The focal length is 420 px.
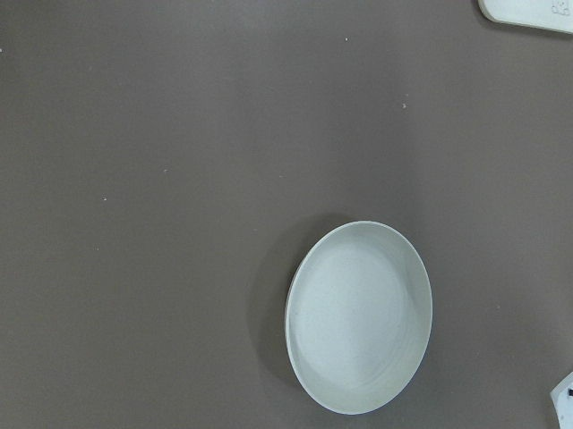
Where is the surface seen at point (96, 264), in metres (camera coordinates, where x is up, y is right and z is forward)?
(-0.039, -0.155, 0.333)

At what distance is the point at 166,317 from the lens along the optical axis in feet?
1.176

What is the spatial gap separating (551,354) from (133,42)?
0.684 metres

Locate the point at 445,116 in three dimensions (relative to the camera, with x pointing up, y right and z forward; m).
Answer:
(0.133, 0.208, 0.552)

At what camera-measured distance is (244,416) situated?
0.387 m

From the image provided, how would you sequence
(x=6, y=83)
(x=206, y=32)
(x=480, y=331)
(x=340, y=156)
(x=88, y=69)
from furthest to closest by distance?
(x=480, y=331)
(x=340, y=156)
(x=206, y=32)
(x=88, y=69)
(x=6, y=83)

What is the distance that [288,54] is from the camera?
437mm

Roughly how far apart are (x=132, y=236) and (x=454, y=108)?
0.444m

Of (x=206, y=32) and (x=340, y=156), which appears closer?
(x=206, y=32)

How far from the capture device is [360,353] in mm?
445

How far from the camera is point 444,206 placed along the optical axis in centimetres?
54.0

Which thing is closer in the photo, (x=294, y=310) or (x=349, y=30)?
(x=294, y=310)

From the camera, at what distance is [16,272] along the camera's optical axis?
30.6cm

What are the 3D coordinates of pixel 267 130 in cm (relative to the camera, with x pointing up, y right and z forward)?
(8.7, -2.2, 41.9)

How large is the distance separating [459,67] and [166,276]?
1.565 feet

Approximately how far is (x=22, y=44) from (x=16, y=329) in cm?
21.6

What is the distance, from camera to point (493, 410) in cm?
55.5

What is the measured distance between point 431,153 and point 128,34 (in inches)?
14.81

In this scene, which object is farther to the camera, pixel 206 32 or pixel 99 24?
pixel 206 32

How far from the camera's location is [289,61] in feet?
1.434

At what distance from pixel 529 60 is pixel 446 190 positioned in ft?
0.917

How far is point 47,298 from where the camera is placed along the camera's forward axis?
31.5 centimetres

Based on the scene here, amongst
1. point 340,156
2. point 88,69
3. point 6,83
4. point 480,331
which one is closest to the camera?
point 6,83
